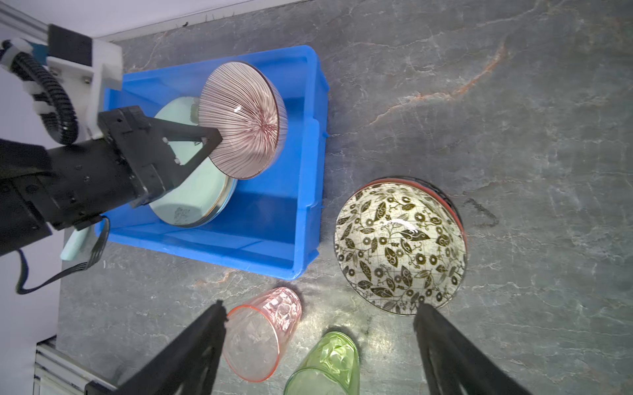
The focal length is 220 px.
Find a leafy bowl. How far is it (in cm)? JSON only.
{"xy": [400, 246], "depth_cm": 24.7}
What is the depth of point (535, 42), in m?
0.260
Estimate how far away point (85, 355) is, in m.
0.510
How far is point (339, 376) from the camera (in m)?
0.239
